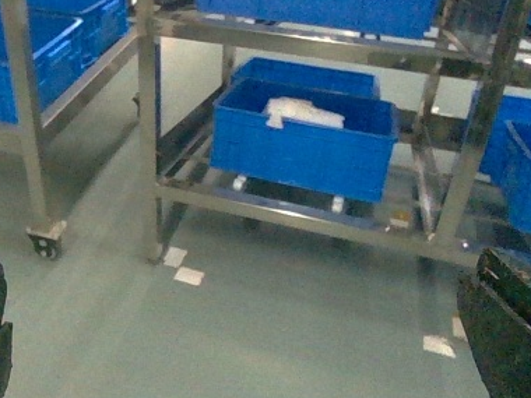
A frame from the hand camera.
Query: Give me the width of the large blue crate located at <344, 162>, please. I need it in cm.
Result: Roughly 41 cm.
